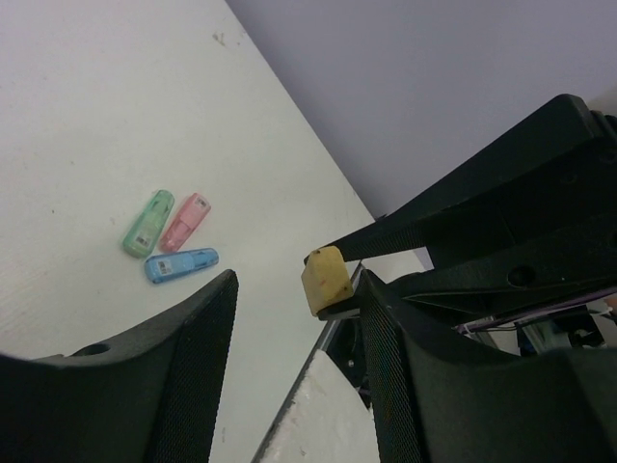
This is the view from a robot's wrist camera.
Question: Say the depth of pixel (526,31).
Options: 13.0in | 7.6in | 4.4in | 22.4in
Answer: 22.4in

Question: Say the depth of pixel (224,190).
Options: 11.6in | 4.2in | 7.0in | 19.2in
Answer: 19.2in

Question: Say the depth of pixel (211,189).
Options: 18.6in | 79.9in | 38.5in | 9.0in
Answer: 18.6in

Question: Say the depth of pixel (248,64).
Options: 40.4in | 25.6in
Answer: 25.6in

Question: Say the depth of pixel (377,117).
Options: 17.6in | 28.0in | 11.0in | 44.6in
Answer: 28.0in

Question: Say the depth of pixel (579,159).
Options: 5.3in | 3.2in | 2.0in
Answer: 5.3in

